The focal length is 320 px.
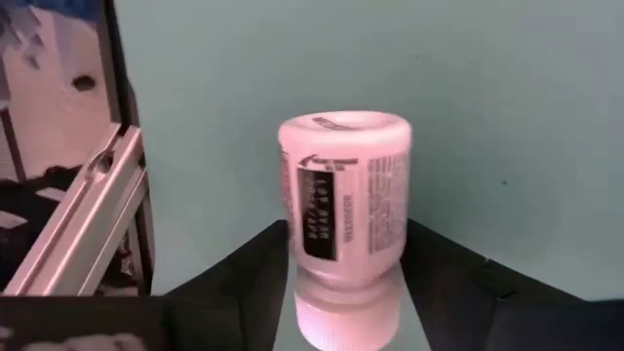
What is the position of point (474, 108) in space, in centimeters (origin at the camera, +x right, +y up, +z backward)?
(4.4, 1.9, -8.7)

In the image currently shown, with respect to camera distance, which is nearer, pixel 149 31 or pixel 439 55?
pixel 439 55

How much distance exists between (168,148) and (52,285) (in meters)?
0.066

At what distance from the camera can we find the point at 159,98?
0.122 meters

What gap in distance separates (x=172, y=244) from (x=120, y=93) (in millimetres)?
68

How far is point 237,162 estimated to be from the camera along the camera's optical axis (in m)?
0.118

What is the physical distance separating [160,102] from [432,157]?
0.336 feet

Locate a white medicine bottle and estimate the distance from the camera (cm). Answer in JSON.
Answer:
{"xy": [343, 219], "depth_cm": 8.0}

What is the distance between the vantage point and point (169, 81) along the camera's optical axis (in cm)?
11.8

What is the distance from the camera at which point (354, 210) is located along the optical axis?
7.9cm

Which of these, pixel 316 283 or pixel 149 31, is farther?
pixel 149 31

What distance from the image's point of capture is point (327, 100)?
0.100 metres

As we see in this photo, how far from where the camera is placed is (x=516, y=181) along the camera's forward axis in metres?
0.089

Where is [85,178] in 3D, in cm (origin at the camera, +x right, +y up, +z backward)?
(-9.5, -0.1, -13.1)

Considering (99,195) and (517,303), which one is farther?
(99,195)

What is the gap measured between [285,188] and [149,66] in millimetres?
76

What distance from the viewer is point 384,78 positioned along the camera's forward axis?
0.302ft

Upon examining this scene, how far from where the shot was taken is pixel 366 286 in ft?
0.286
